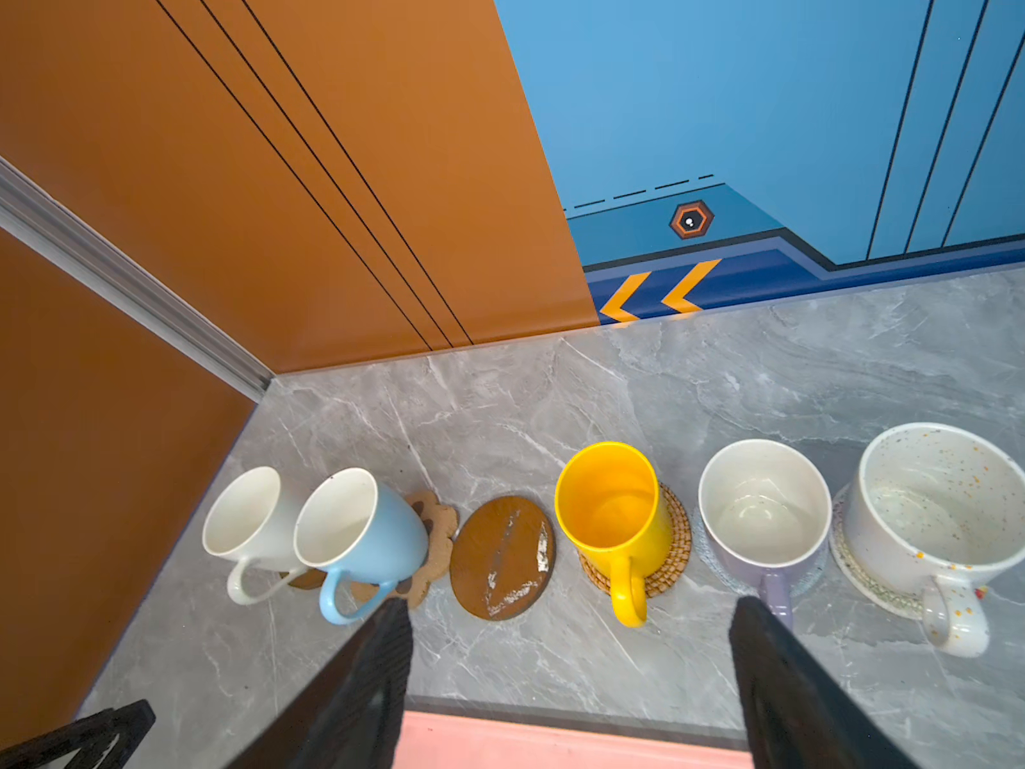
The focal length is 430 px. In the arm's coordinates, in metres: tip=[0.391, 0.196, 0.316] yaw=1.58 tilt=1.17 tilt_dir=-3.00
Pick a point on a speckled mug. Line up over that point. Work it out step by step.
Speckled mug: pixel (942, 520)
Going straight down, the gripper lands at: (699, 709)
Offset right in the image ≈ 0.204 m
Offset up in the image ≈ 0.104 m
Image right, in the arm's axes = (cos(yaw), sin(yaw)) = (cos(1.58), sin(1.58)) = (-0.009, 1.000)
Image up, in the arm's axes = (-sin(yaw), cos(yaw)) = (-1.000, -0.009)
Move = offset right × image right + offset up × image up = 0.204 × (-0.009, 1.000) + 0.104 × (-1.000, -0.009) = (-0.106, 0.203) m
New position = tip + move = (0.391, 0.196) + (-0.106, 0.203) = (0.285, 0.399) m
Distance to move = √((-0.106)² + 0.203²) = 0.229 m
Already lined up (within 0.02 m)? 0.229 ≥ 0.02, so no
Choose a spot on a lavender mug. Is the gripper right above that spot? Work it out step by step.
Lavender mug: pixel (762, 513)
Going straight down, the gripper lands at: (699, 709)
Offset right in the image ≈ 0.078 m
Offset up in the image ≈ 0.125 m
Image right, in the arm's axes = (cos(yaw), sin(yaw)) = (cos(1.58), sin(1.58)) = (-0.009, 1.000)
Image up, in the arm's axes = (-sin(yaw), cos(yaw)) = (-1.000, -0.009)
Move = offset right × image right + offset up × image up = 0.078 × (-0.009, 1.000) + 0.125 × (-1.000, -0.009) = (-0.126, 0.077) m
New position = tip + move = (0.391, 0.196) + (-0.126, 0.077) = (0.265, 0.273) m
Distance to move = √((-0.126)² + 0.077²) = 0.148 m
Lined up (within 0.02 m)? 0.148 ≥ 0.02, so no
